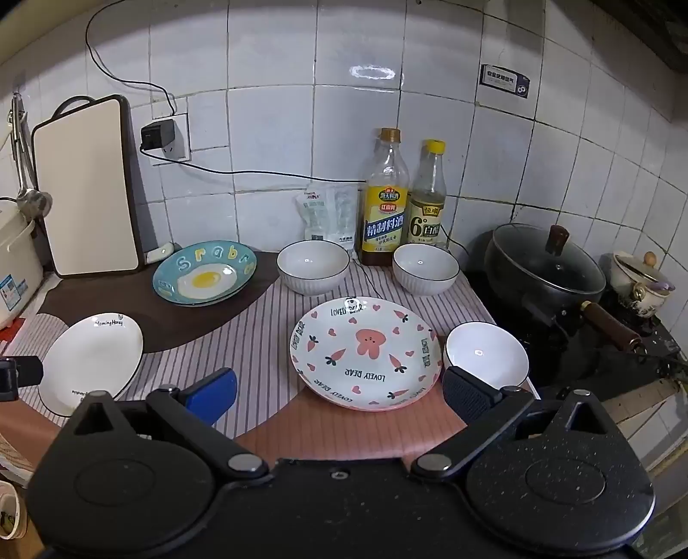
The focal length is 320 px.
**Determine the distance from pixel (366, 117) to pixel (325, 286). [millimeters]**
320 millimeters.

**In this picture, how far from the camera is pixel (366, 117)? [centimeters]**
52.1 centimeters.

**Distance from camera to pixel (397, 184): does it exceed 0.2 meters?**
Yes.

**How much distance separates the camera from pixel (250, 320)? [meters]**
0.492 meters.

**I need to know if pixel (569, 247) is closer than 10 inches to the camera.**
No.

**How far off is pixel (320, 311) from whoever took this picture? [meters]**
0.474 meters.

